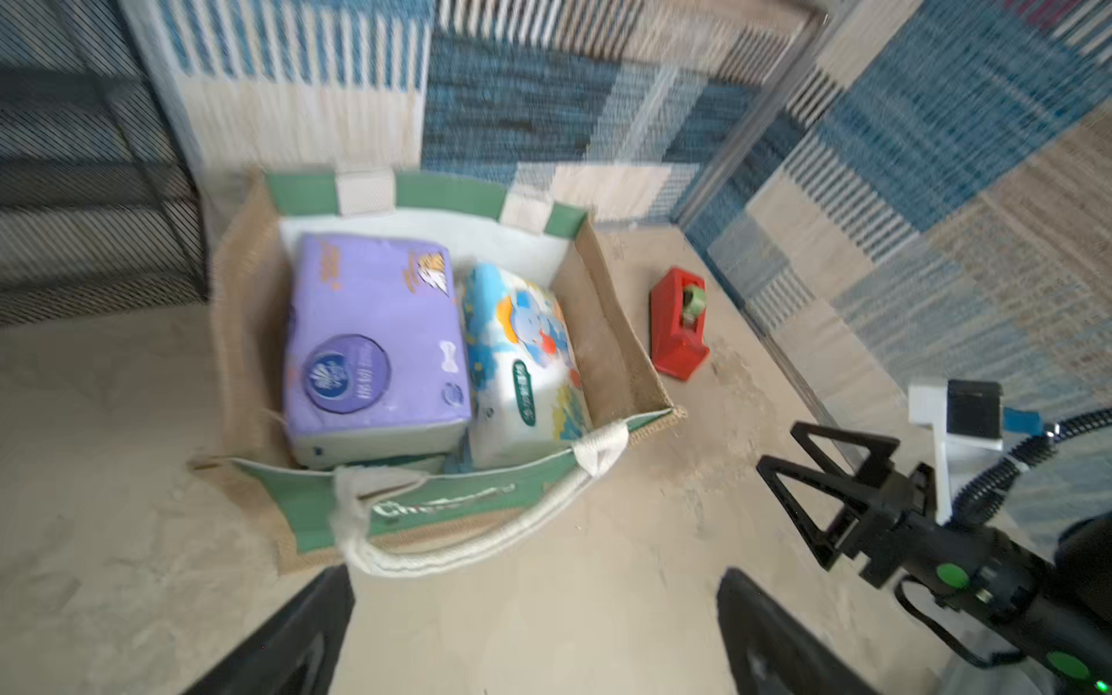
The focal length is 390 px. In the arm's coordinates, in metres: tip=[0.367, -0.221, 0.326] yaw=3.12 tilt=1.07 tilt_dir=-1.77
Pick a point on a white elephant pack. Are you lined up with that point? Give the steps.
White elephant pack: pixel (524, 354)
Where the gripper would land if it went straight down: (432, 593)
Offset right in the picture ≈ 0.035 m
Offset up in the picture ≈ 0.141 m
Picture right, in the arm's axes = (cos(yaw), sin(yaw)) = (cos(3.12), sin(3.12)) = (-1.000, 0.022)
Picture up, in the arm's axes = (-sin(yaw), cos(yaw)) = (-0.022, -1.000)
Move = offset right * picture right + offset up * picture up = 0.035 * (-1.000, 0.022) + 0.141 * (-0.022, -1.000) = (-0.038, -0.140) m
Goal = tip + move = (0.367, -0.221) + (-0.038, -0.140) = (0.329, -0.361) m
Distance to move = sqrt((-0.038)^2 + (-0.140)^2) = 0.145 m
Lined up (within 0.02 m)? 0.145 >= 0.02, so no
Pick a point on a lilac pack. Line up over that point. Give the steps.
Lilac pack: pixel (372, 343)
Where the gripper would land if it went straight down: (432, 593)
Offset right in the picture ≈ -0.069 m
Offset up in the picture ≈ 0.120 m
Picture right, in the arm's axes = (cos(yaw), sin(yaw)) = (cos(3.12), sin(3.12)) = (-1.000, 0.022)
Picture up, in the arm's axes = (-sin(yaw), cos(yaw)) = (-0.022, -1.000)
Move = offset right * picture right + offset up * picture up = -0.069 * (-1.000, 0.022) + 0.120 * (-0.022, -1.000) = (0.066, -0.122) m
Goal = tip + move = (0.367, -0.221) + (0.066, -0.122) = (0.433, -0.343) m
Distance to move = sqrt(0.066^2 + (-0.122)^2) = 0.139 m
Lined up before the move (within 0.02 m)? 0.139 >= 0.02, so no
